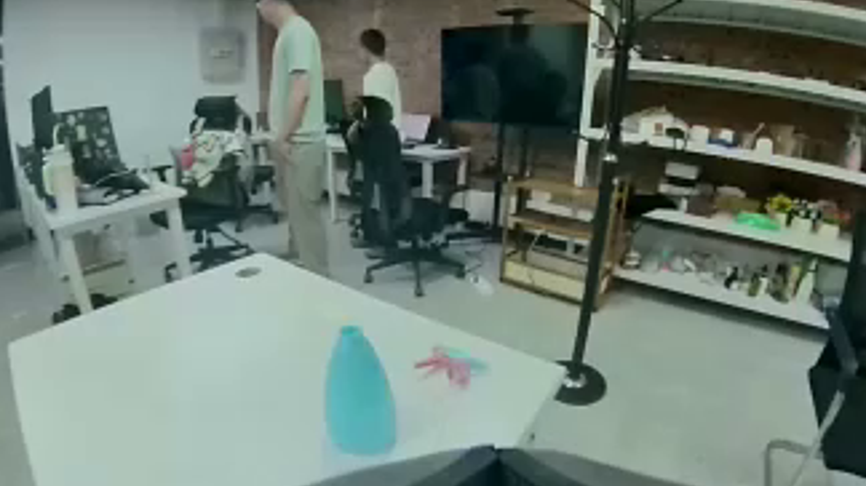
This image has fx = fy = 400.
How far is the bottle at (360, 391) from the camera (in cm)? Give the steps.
Physical span ~ 7.3 cm
Endpoints: (324, 391), (391, 391)
Apparent span = 391 - 324 = 67 px
Distance from the camera = focal length * physical span / apparent span = 400 * 7.3 / 67 = 43.6 cm
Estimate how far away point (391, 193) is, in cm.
227.3
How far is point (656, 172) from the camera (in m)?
2.67
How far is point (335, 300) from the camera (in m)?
0.76
